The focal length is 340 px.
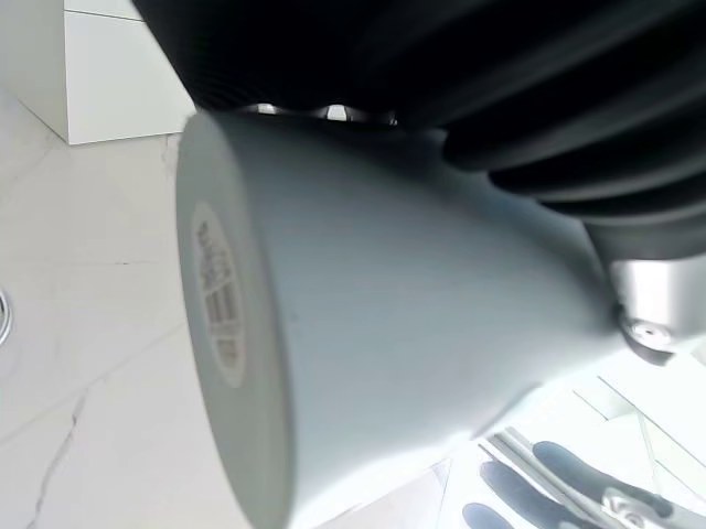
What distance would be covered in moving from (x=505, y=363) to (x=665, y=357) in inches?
1.73

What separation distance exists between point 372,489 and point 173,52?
0.10m

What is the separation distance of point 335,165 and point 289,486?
6.3 centimetres

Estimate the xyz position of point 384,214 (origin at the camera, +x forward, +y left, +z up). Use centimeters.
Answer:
(6.9, -0.6, 1.4)

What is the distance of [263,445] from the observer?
0.07 m

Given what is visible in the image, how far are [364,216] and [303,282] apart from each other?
0.059 ft

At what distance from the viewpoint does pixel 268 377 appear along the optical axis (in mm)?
66

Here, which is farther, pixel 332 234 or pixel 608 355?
pixel 608 355

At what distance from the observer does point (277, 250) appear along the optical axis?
0.06 metres

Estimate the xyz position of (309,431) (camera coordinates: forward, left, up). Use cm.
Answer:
(6.2, 0.9, -2.7)

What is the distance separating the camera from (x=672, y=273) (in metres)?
0.07

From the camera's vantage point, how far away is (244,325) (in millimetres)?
73

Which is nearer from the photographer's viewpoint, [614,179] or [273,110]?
[614,179]

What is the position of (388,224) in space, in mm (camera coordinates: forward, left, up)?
(69, -6, 12)

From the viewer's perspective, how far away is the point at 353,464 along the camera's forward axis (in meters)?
0.07

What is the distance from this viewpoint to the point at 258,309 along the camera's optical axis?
0.07 meters

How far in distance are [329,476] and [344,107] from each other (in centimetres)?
7.9

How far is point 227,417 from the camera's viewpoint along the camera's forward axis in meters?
0.09

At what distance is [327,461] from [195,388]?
2.854 feet

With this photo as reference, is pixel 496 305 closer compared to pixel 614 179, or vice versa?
pixel 614 179

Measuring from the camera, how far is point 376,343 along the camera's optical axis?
2.59 inches
